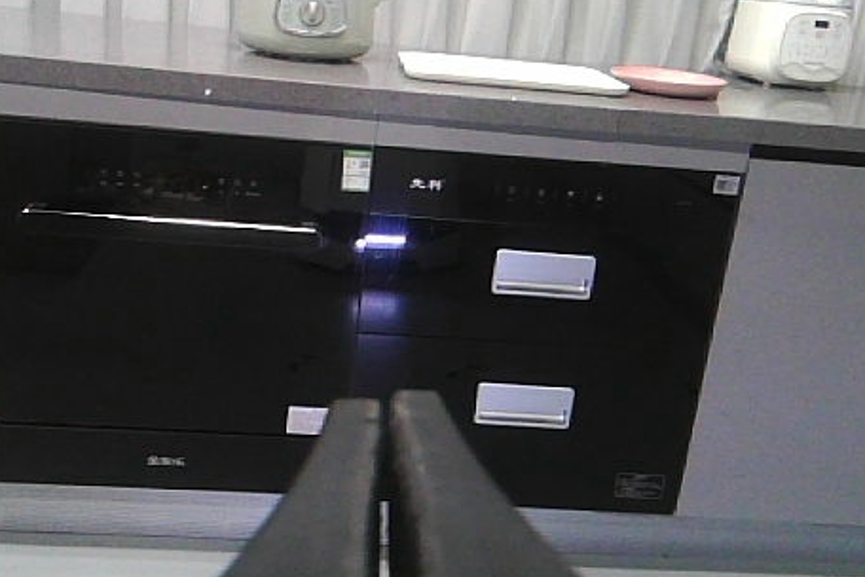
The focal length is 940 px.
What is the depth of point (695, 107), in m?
1.521
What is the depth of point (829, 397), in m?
1.617
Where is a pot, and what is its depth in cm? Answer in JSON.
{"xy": [306, 16], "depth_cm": 154.4}
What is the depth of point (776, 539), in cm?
171.2
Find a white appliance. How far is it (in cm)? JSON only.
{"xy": [790, 38], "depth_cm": 184.2}
